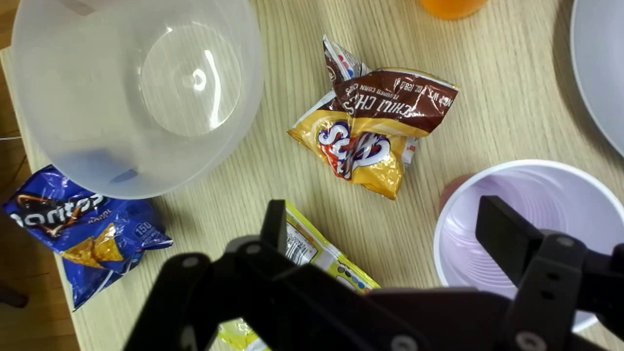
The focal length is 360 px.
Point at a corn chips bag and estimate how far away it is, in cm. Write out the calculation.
Location: (375, 124)
Edges: (345, 179), (389, 68)
Apparent size = √((389 − 345)² + (179 − 68)²) = 119 px
Physical size ≈ 9.0 cm
Depth = focal length × physical size / apparent size = 360 × 9.0 / 119 = 27.2 cm
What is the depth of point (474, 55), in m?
0.291
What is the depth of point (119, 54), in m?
0.334
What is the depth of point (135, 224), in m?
0.316
